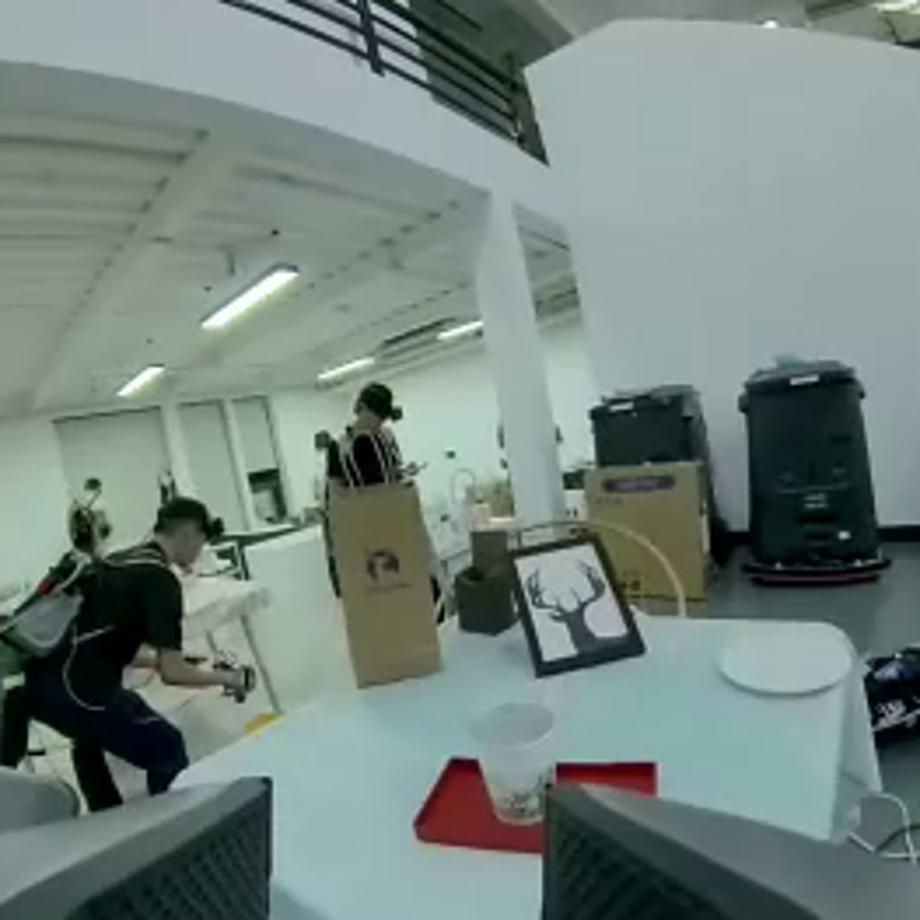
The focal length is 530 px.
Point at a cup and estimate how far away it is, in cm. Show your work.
Position in the image: (519, 729)
Endpoints: (514, 704), (514, 823)
Size in pixels = 823 - 704 = 119 px
Physical size ~ 10.0 cm
Depth = focal length * physical size / size in pixels = 530 * 10.0 / 119 = 44.5 cm
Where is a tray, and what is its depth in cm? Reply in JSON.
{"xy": [456, 816], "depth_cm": 42.9}
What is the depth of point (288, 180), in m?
2.573
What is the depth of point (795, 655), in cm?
53.0
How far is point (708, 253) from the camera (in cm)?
261.4
